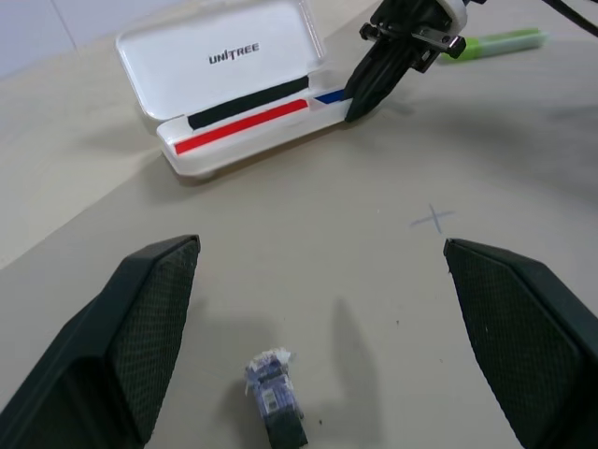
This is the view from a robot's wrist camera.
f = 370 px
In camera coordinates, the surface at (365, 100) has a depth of 32.4 cm.
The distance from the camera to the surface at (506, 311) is 7.4 cm.
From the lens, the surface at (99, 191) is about 31.4 cm away.
